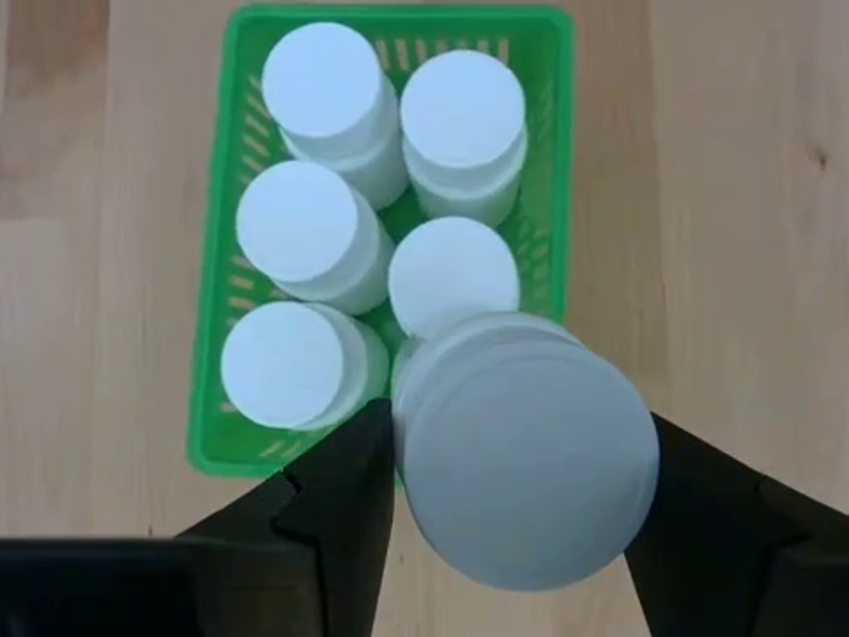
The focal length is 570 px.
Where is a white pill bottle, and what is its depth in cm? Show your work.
Pixel: (526, 450)
Endpoints: (404, 489), (645, 408)
Size in pixels = √((645 - 404)² + (489 - 408)²) = 254 px
Actual size ≈ 3.5 cm
Depth = focal length · actual size / size in pixels = 570 · 3.5 / 254 = 7.9 cm
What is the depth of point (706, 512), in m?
0.068
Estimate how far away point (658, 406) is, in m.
0.221
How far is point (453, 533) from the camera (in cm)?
7.9
